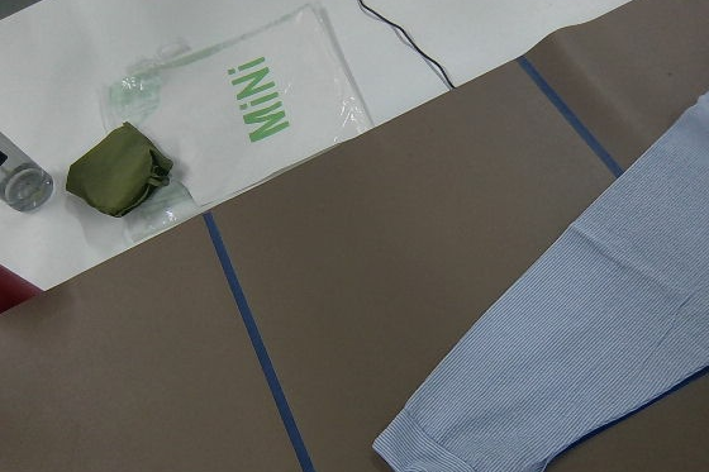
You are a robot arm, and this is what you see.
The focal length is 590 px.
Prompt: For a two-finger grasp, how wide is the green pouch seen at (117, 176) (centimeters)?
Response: It measures about 11.5 cm.

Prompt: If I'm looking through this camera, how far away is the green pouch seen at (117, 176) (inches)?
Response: The green pouch seen at (117, 176) sits about 30.5 in away.

